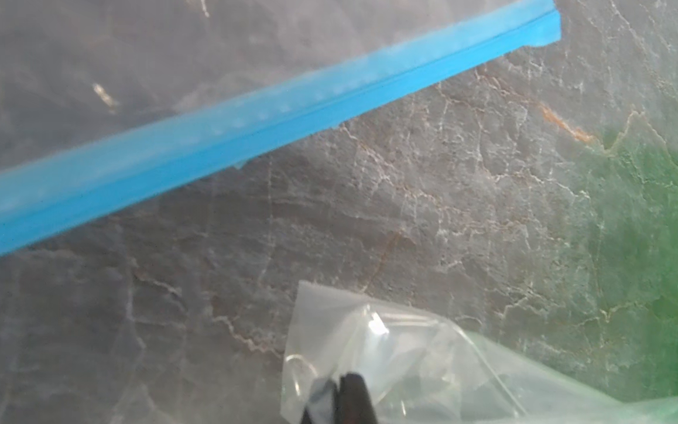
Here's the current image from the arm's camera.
Question: Where along the depth axis is point (656, 203), counting from the camera? Tell me briefly.
Answer: 11.1 inches from the camera.

Question: What's the straight distance from point (122, 262) over to point (38, 318)? Tell me briefly.
Answer: Close to 0.8 inches.

Question: What is the Euclidean distance between point (215, 254) and point (191, 354)? Tell me briefly.
Answer: approx 1.0 inches

Question: Which sits further from the lens, point (596, 216) or point (191, 354)? Answer in a sentence.
Answer: Point (596, 216) is further.

